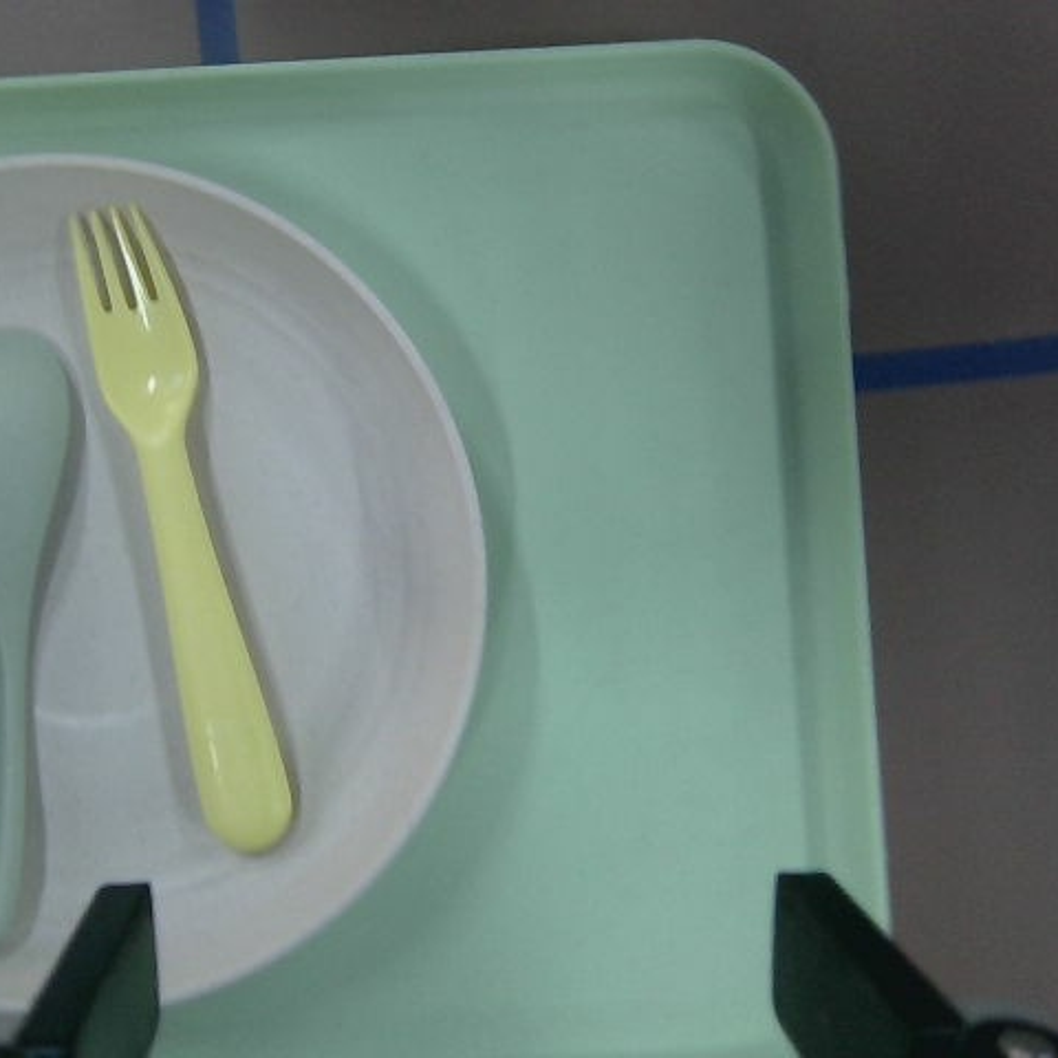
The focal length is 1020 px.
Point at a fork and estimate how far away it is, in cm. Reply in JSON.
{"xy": [139, 329], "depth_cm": 26.0}
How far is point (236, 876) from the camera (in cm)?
26.6
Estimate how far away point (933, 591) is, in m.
0.270
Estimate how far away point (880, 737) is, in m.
0.269
